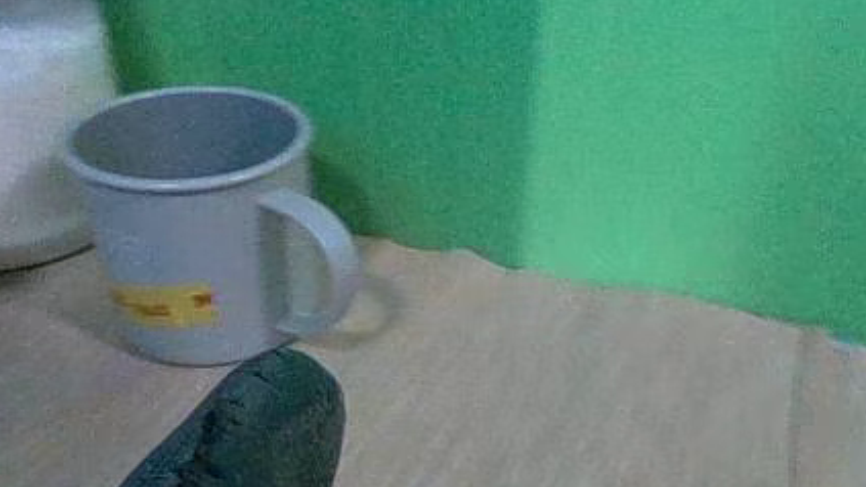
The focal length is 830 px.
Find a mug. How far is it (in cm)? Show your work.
Location: (207, 224)
Edge pixels: (98, 257), (312, 188)
Span in pixels = sqrt((312 - 98)^2 + (257 - 188)^2) = 225 px
True span ≈ 7.4 cm
Distance from the camera = focal length * true span / span in pixels = 830 * 7.4 / 225 = 27.3 cm
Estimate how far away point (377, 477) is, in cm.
27.3
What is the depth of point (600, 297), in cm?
35.9
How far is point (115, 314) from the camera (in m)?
0.328
